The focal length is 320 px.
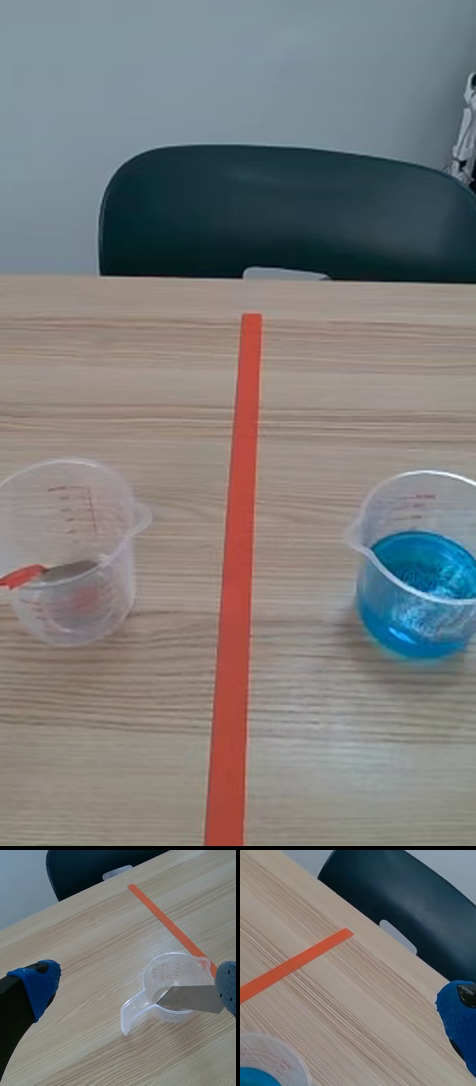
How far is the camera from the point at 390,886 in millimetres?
660

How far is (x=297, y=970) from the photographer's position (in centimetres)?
44.7

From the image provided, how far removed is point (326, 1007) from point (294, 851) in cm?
90.7

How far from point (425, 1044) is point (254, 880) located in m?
0.389

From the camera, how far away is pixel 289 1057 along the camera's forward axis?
0.268 m

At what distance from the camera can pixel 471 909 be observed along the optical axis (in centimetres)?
61.7

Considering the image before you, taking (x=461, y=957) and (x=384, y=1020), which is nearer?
(x=384, y=1020)

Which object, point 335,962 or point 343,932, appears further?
point 343,932

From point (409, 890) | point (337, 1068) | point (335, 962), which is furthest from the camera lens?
point (409, 890)

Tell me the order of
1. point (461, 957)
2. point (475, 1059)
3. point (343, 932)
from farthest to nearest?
point (461, 957) → point (343, 932) → point (475, 1059)

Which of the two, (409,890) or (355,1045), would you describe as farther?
(409,890)

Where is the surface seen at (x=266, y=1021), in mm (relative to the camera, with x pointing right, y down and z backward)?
(-110, 64, -374)

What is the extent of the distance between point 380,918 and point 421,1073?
37.5cm

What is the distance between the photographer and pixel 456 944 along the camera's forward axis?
2.009 feet

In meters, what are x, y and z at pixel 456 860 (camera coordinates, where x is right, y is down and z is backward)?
(0.358, -0.395, -1.202)

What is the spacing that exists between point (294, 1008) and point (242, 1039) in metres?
0.146

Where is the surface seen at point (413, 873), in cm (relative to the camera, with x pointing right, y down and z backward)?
(11.0, -18.9, -65.2)

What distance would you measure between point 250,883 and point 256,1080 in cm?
36.0

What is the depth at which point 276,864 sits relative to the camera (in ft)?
1.980

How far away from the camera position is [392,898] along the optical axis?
0.659 metres

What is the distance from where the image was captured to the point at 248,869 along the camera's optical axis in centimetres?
56.2

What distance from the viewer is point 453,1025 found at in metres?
0.106

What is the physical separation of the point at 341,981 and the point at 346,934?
0.356ft
